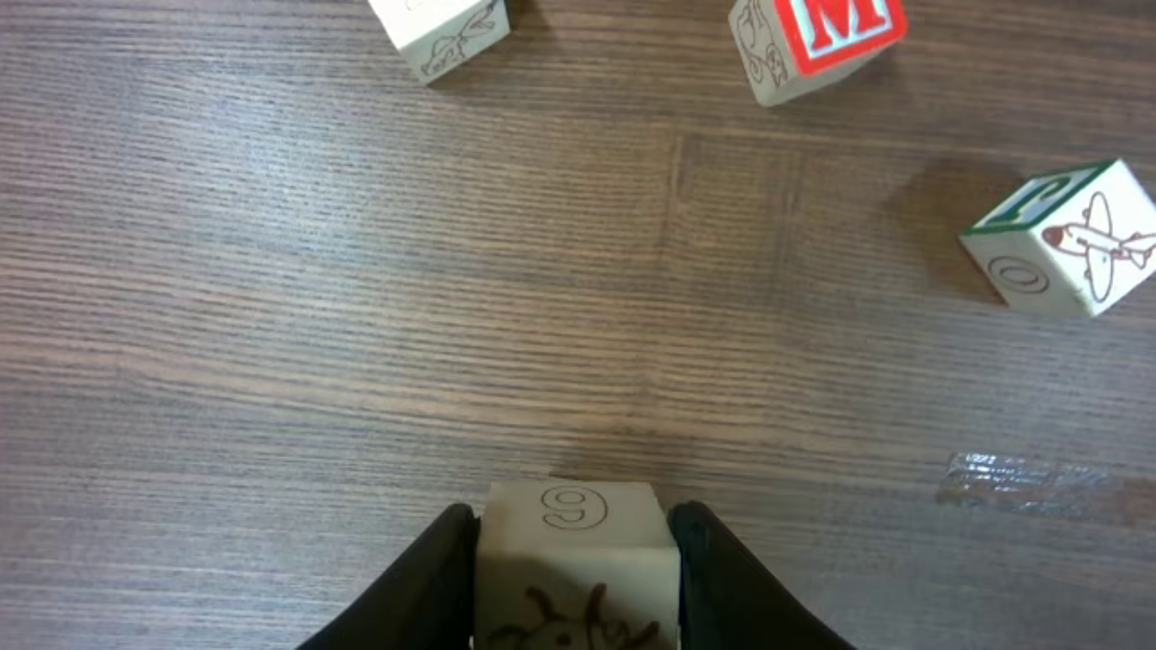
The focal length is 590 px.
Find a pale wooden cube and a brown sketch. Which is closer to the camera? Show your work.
Pale wooden cube: at (580, 562), depth ≈ 7.8 cm
Brown sketch: at (447, 53), depth ≈ 16.3 cm
Comparison: 7.8 < 16.3
Closer to the camera: pale wooden cube
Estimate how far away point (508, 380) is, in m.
0.18
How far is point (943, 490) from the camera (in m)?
0.19
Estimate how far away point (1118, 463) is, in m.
0.19
